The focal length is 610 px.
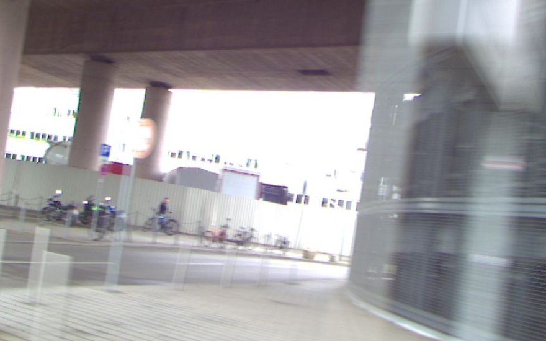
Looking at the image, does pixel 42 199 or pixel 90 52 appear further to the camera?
pixel 90 52

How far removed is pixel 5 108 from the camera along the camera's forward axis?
22316 mm

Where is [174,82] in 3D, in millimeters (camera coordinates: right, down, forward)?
(-5982, -5128, 37231)

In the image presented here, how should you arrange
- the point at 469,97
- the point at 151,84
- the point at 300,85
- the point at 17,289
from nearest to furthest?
the point at 469,97 → the point at 17,289 → the point at 300,85 → the point at 151,84

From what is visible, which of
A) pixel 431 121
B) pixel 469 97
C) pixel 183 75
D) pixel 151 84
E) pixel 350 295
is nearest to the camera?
pixel 469 97

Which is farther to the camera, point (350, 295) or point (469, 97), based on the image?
point (350, 295)

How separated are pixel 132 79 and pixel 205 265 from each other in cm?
2124

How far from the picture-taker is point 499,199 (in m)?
4.12

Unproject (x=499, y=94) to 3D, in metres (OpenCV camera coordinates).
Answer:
(1.29, -0.42, 3.58)

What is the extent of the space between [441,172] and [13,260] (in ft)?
30.3

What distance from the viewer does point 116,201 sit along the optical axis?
32791mm

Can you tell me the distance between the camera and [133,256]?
62.8 feet

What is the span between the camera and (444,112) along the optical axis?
35.2ft

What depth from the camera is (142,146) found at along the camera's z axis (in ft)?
30.6

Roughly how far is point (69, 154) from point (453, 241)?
29458mm

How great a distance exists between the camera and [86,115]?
33847 mm

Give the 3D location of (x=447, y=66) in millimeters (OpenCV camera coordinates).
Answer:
(881, -503, 3157)

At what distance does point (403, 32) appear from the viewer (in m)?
2.56

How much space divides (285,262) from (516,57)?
84.9ft

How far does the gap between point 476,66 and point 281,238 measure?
1127 inches

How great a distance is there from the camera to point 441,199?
996cm

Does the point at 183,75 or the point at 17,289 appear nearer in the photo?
the point at 17,289

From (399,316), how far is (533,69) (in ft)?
24.7
